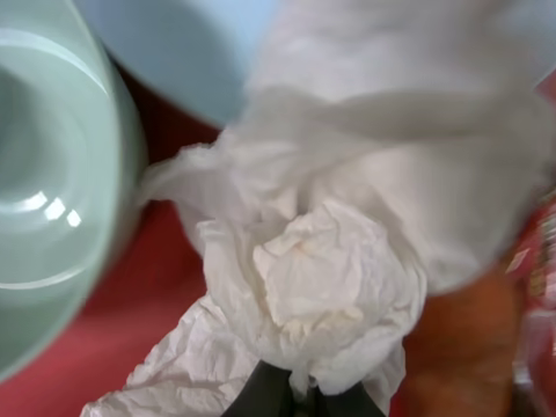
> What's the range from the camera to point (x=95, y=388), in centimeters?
13.9 centimeters.
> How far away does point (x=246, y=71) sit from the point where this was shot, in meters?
0.126 meters.
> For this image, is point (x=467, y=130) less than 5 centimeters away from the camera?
No.
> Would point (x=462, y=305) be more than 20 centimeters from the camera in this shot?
No.
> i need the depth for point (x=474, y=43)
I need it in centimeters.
11.3 centimeters.
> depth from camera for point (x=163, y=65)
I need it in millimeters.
120 millimeters.
